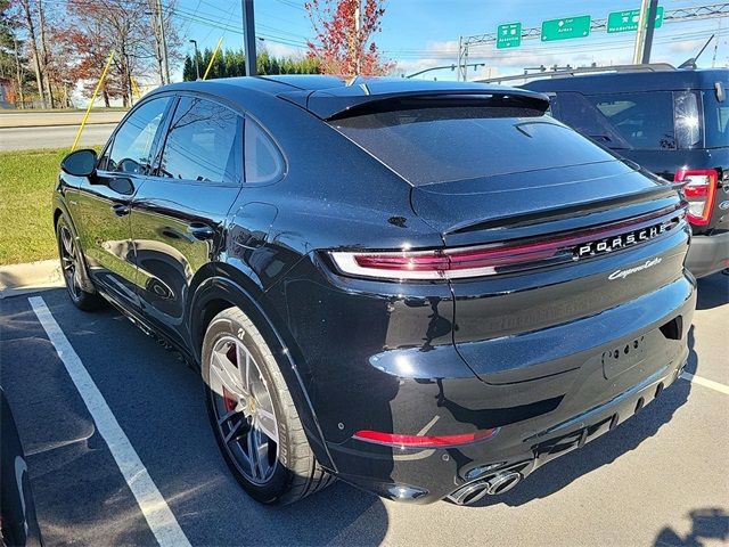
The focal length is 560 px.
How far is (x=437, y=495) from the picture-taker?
1.80m

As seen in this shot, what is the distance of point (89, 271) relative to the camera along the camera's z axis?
4164 millimetres

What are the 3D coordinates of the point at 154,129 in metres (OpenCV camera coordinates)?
(-1.24, -0.85, 3.29)

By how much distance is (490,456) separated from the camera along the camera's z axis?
179cm

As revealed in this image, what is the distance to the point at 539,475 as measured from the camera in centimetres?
262

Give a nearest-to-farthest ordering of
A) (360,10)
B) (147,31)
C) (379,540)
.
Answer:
(379,540)
(360,10)
(147,31)

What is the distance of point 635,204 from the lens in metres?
2.12

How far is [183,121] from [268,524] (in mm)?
2052

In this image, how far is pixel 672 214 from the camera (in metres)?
2.35

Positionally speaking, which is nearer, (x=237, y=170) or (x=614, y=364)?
(x=614, y=364)

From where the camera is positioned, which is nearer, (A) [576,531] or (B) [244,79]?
(A) [576,531]

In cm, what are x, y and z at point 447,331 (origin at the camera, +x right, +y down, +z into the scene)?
(25, 18, 170)

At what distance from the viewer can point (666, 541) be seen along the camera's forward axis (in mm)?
2230

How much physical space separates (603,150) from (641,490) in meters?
1.56

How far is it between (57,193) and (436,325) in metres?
4.06

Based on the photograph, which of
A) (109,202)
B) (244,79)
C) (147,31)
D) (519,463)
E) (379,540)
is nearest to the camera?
(519,463)

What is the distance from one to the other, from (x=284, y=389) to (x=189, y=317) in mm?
869

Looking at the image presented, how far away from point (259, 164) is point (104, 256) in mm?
1940

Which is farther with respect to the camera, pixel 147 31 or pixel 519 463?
pixel 147 31

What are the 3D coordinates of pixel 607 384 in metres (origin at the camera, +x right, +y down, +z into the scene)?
(0.88, 0.40, 2.02)

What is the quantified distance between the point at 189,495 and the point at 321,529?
646 mm

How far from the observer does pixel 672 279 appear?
238 centimetres

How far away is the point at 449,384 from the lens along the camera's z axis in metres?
1.68
